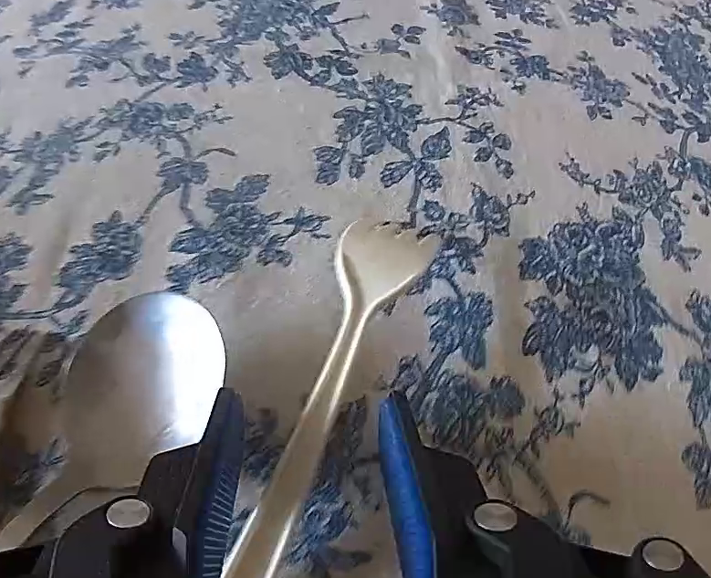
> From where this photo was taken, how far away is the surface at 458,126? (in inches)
Approximately 8 inches.
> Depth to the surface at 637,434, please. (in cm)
Approximately 13 centimetres.
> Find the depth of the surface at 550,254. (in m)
Approximately 0.17 metres.
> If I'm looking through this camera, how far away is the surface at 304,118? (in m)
Approximately 0.20 metres.
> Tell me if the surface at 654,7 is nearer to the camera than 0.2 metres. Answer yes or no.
No.
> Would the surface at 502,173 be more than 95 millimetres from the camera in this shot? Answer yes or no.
Yes.
